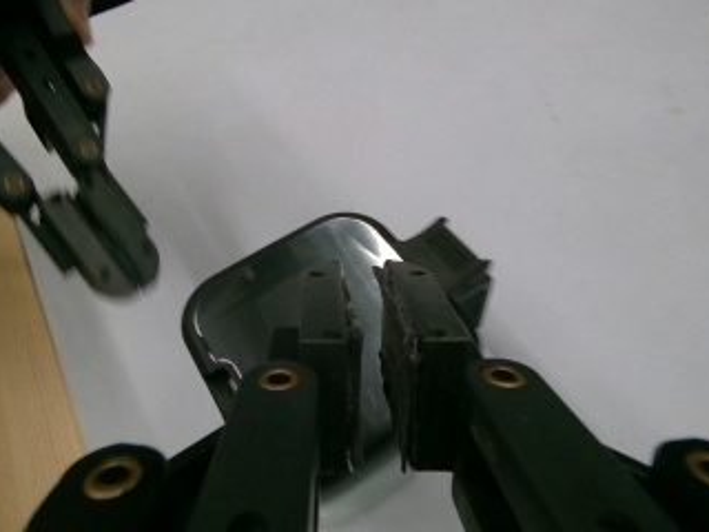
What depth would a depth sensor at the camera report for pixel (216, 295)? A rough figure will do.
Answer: 6 inches
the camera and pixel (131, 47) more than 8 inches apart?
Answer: yes
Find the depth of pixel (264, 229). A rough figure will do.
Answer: 11 inches
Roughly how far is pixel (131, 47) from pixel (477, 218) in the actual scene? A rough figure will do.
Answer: 12 inches
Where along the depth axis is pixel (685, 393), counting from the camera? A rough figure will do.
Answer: 9 inches
